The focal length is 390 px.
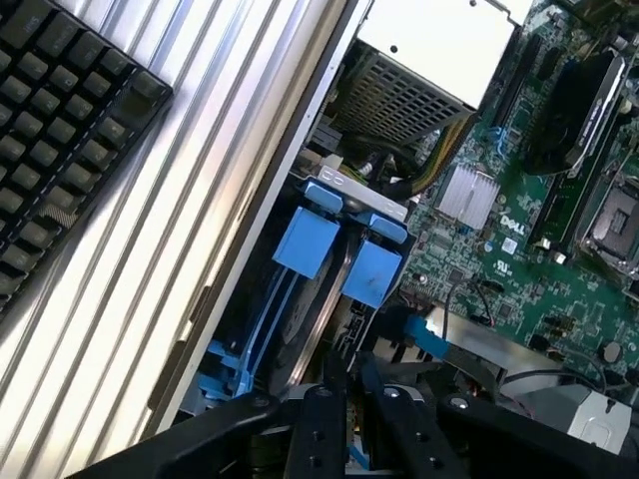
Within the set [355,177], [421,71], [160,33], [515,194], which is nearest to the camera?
[421,71]

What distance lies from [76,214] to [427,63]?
9.99 inches

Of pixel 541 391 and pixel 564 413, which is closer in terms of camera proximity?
pixel 564 413

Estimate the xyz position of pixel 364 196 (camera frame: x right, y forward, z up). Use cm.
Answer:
(2.0, 17.5, 2.1)

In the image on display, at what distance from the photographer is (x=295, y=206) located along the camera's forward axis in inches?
7.05

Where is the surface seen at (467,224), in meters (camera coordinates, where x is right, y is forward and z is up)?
(0.125, 0.328, 0.017)

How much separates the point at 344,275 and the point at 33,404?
0.291 m

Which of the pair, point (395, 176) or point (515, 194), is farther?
point (515, 194)

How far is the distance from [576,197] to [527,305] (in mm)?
103

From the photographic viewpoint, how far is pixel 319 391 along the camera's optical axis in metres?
0.108

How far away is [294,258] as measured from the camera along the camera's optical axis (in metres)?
0.170

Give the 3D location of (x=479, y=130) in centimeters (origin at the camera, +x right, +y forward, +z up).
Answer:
(13.8, 33.5, 9.8)

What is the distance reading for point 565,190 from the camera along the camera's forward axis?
1.112 feet

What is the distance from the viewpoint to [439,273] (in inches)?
13.23

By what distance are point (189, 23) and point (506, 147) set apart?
283 mm

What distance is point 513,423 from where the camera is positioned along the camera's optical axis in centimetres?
9.0

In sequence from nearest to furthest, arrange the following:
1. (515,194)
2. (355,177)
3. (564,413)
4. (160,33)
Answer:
(355,177) < (564,413) < (160,33) < (515,194)

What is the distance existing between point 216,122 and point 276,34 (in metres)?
0.088

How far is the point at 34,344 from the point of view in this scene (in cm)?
30.3

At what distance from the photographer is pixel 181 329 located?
322 mm

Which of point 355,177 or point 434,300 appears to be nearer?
point 355,177

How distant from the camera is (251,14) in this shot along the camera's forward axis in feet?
1.035

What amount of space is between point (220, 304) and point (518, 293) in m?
0.297
